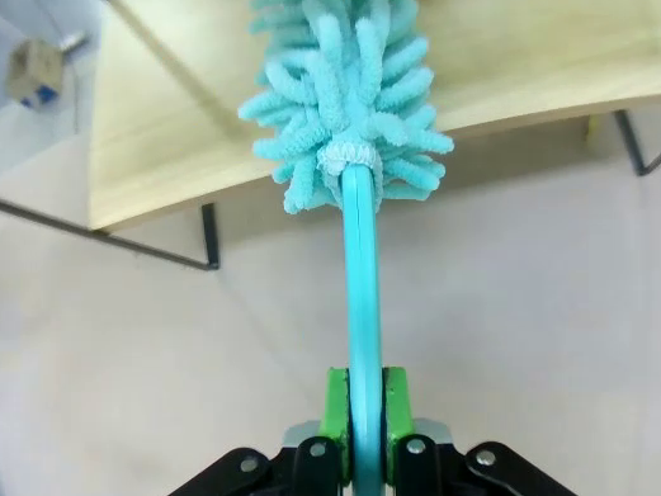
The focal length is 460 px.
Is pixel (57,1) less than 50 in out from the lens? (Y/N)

N.

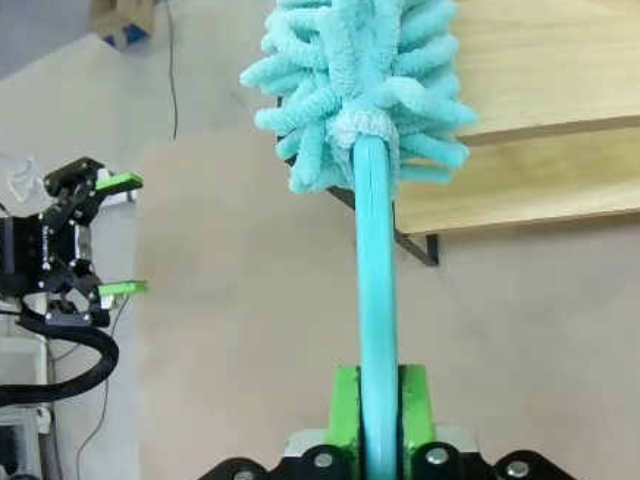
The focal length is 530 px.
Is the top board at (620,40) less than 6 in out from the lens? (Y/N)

N.

